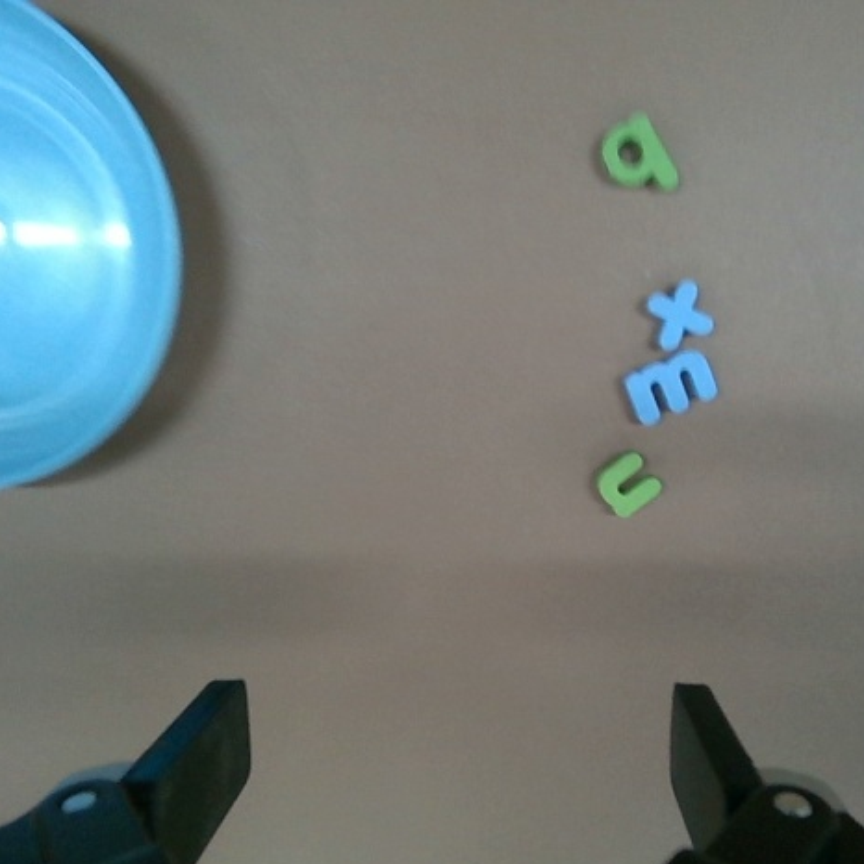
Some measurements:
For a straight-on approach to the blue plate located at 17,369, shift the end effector 19.8 cm left and 8.5 cm up.
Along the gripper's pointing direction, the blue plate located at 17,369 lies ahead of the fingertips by 14.7 cm.
